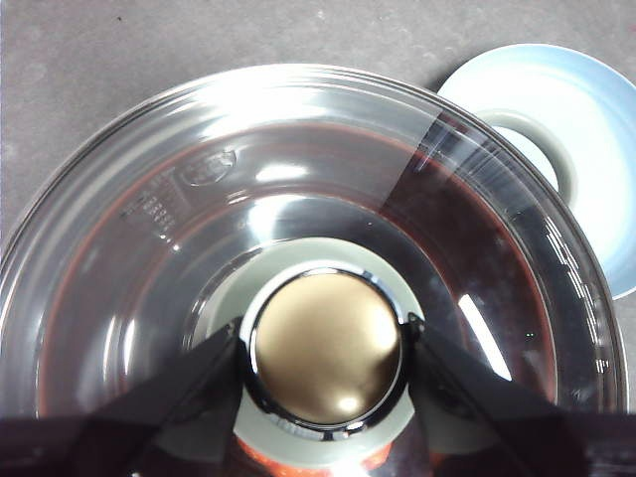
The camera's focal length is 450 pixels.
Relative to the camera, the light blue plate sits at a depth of 14 in.
